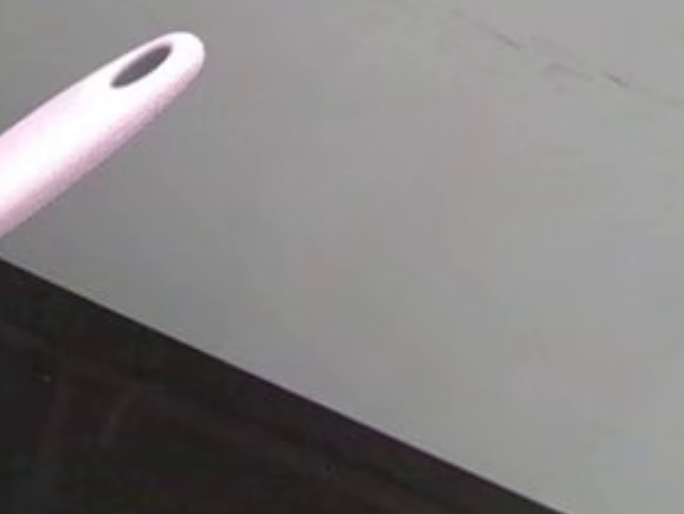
The z-distance from the camera to the spot at (459, 452) is 808 millimetres.
distance from the spot at (513, 335) to the spot at (459, 452) is roughly 114 millimetres
The distance between the lens and the spot at (394, 367) is 774 millimetres.
